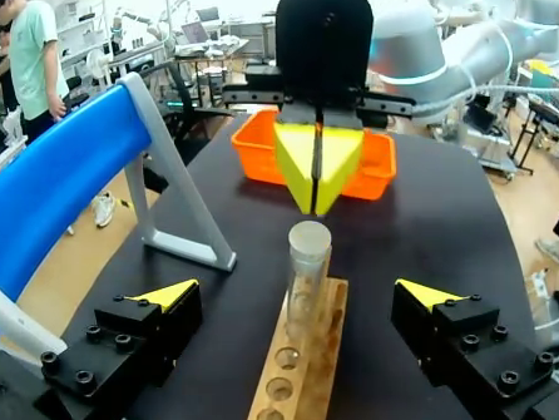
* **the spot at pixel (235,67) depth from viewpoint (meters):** 3.94
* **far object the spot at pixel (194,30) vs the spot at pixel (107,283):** spot at pixel (194,30)
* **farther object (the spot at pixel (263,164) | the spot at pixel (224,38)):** spot at pixel (224,38)
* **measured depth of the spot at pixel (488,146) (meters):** 1.58
